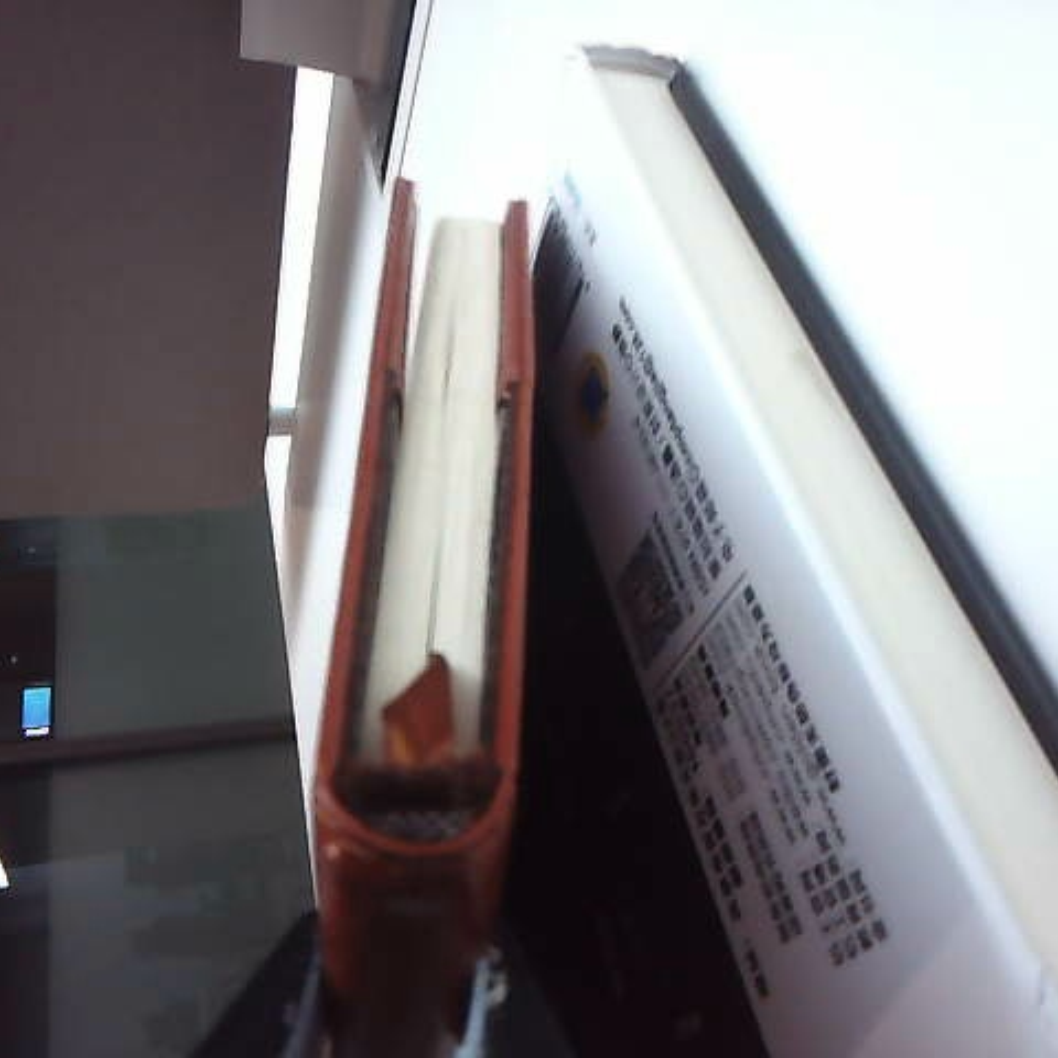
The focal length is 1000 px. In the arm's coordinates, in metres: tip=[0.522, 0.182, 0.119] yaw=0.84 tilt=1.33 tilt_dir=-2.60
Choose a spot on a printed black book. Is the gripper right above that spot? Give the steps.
Printed black book: at (741, 664)
Where the gripper would land: (910, 845)
Offset right in the image ≈ -0.033 m
Offset up in the image ≈ 0.007 m
Image right, in the arm's axes = (cos(yaw), sin(yaw)) = (cos(0.84), sin(0.84)) = (0.667, 0.745)
Image up, in the arm's axes = (-sin(yaw), cos(yaw)) = (-0.745, 0.667)
Move = offset right × image right + offset up × image up = -0.033 × (0.667, 0.745) + 0.007 × (-0.745, 0.667) = (-0.027, -0.020) m
New position = tip + move = (0.522, 0.182) + (-0.027, -0.020) = (0.495, 0.162) m
Distance to move = √((-0.027)² + (-0.020)²) = 0.034 m
Lined up (within 0.02 m)? 0.034 ≥ 0.02, so no
